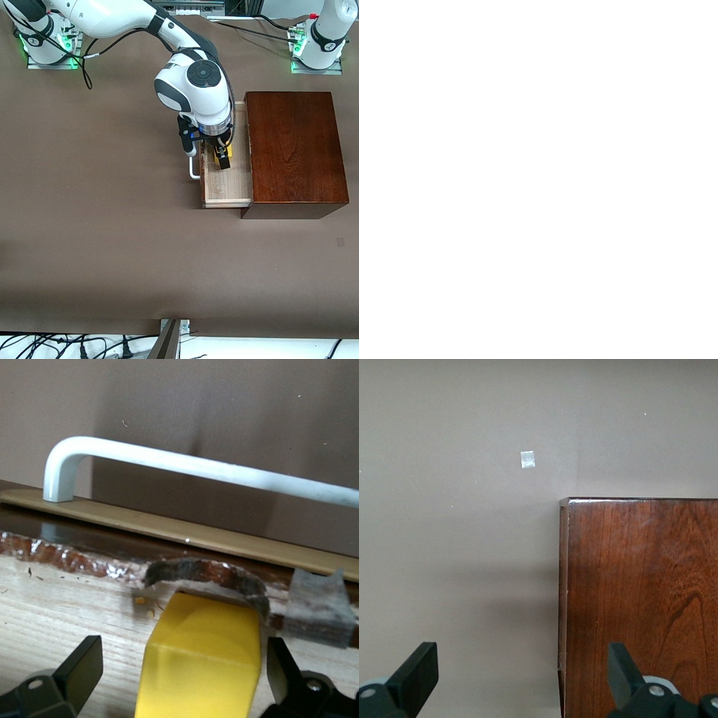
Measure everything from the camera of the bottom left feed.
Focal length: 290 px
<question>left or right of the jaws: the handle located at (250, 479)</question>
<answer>Right.</answer>
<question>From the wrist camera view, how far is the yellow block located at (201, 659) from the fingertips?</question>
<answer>46 millimetres.</answer>
